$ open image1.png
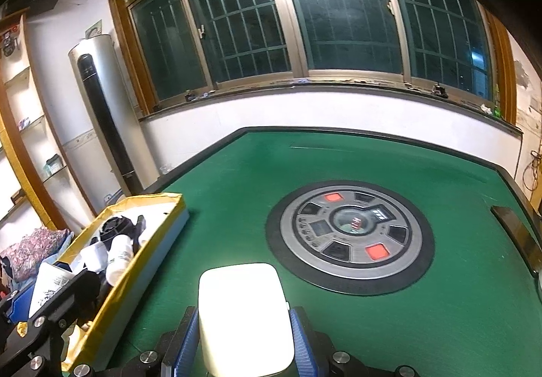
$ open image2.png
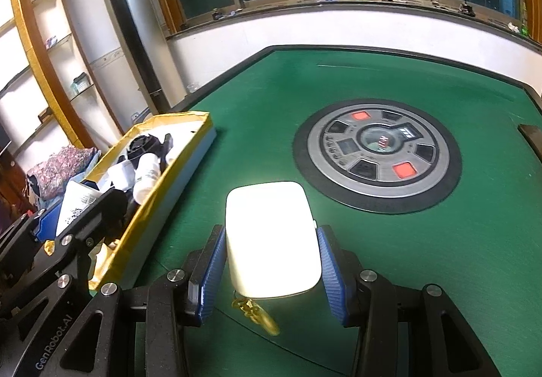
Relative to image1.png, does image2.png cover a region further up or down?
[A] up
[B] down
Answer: [B]
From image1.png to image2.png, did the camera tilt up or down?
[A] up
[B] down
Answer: [B]
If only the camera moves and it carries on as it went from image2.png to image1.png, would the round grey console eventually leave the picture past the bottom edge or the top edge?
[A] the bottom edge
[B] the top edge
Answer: [A]
